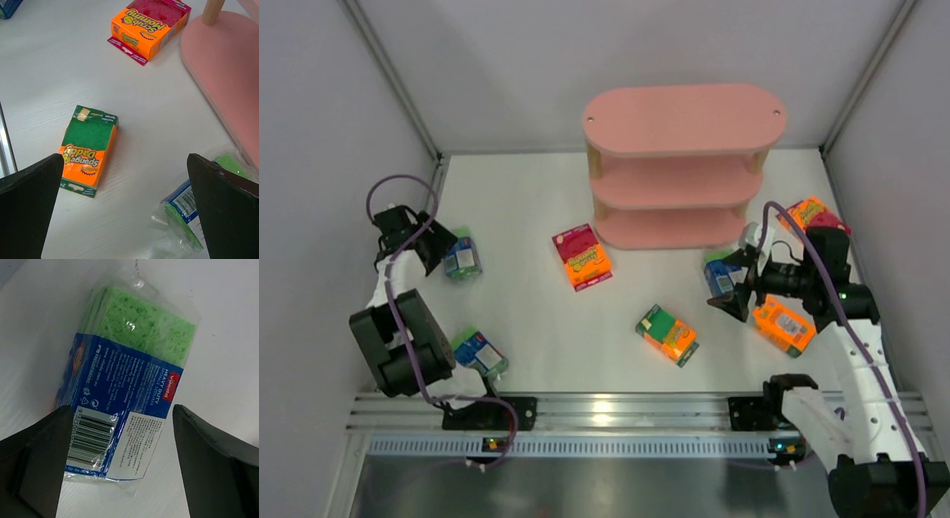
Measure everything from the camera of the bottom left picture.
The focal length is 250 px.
### How far left or right of the fingertips is the blue-green pack at (130, 373)? Reply in plain English.
Roughly 6 millimetres to the right for the blue-green pack at (130, 373).

### How far should the end effector advance along its axis to be level with the blue-green pack at (130, 373)? Tell me briefly.
Around 26 millimetres forward.

